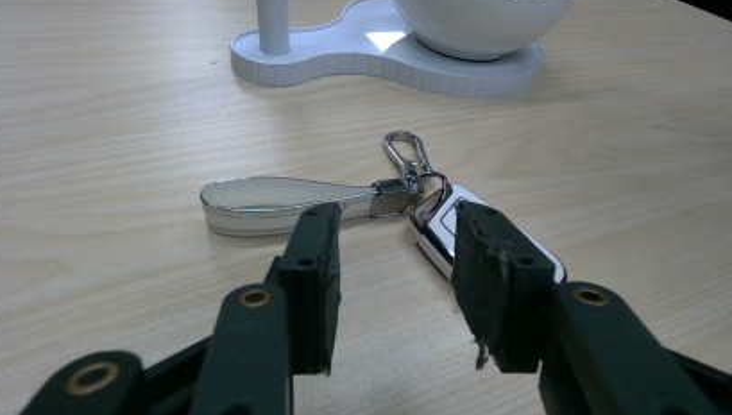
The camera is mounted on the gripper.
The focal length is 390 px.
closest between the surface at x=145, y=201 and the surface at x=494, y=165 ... the surface at x=145, y=201
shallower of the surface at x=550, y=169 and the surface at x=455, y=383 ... the surface at x=455, y=383
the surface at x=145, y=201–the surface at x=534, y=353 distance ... 6.4 inches
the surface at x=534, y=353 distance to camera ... 3.0 inches
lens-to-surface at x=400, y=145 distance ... 8.7 inches
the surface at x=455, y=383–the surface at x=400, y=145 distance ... 5.2 inches
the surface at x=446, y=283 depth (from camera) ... 6.3 inches
